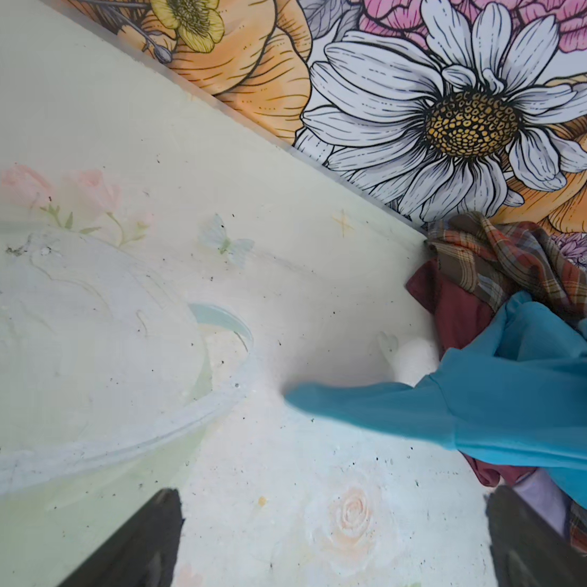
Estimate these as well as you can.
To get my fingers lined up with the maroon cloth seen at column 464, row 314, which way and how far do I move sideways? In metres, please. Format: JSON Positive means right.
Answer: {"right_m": 0.157}
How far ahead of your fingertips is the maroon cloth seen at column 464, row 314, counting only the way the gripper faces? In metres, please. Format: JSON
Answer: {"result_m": 0.314}
